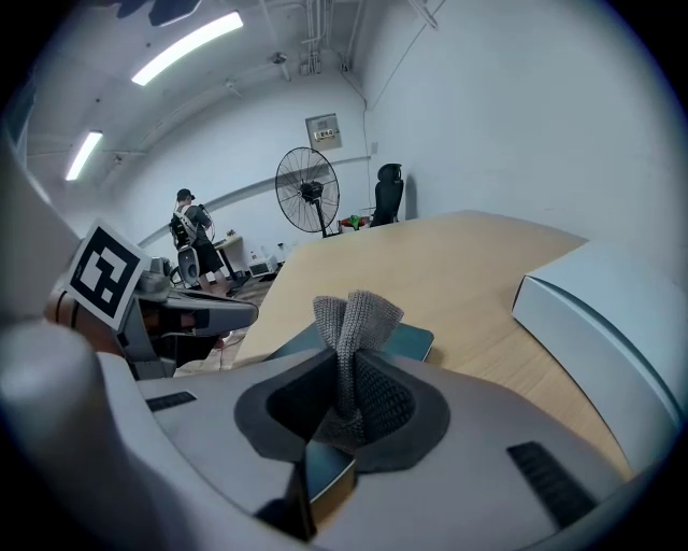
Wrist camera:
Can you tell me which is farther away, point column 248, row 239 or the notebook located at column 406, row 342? Point column 248, row 239.
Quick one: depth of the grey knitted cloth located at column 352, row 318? Around 0.10 m.
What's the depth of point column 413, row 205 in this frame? Around 1.57 m.
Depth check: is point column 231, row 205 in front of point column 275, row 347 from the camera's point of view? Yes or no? No.
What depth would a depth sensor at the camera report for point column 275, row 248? Around 2.70 m.
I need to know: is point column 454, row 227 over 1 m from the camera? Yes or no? No.
